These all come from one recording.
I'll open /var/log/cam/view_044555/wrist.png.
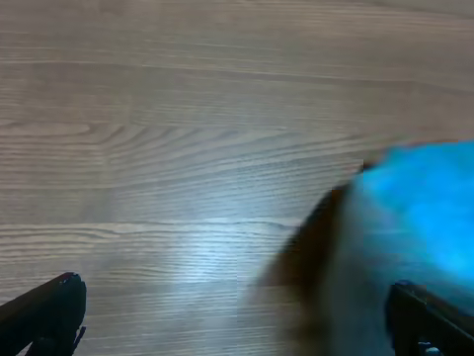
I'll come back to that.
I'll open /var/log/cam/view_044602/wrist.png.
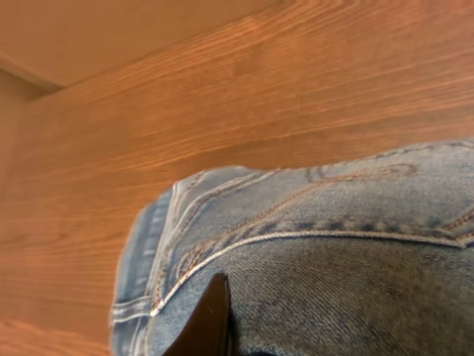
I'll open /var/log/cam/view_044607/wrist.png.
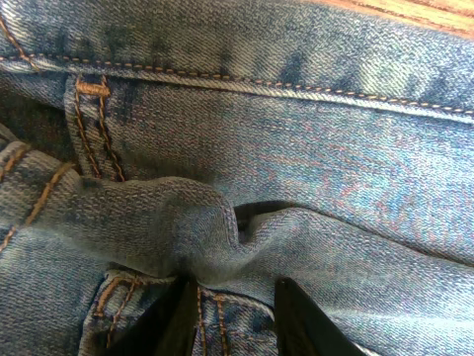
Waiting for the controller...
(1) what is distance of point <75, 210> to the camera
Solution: 7.6cm
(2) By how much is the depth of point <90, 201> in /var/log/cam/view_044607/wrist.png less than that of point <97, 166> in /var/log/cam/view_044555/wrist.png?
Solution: 30.3cm
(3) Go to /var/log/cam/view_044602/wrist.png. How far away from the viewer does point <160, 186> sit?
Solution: 37.4cm
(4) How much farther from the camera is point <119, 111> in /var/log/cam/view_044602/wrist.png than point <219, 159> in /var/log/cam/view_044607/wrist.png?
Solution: 37.4cm
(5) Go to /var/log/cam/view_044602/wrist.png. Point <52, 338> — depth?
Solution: 39.6cm
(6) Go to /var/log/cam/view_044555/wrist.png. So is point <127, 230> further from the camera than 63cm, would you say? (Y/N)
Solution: N
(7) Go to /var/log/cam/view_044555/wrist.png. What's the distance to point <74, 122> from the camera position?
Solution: 38.8cm
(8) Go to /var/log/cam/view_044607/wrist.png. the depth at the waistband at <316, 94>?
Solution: 8.1cm
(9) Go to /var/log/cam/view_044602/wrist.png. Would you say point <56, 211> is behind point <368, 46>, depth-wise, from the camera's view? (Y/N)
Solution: Y
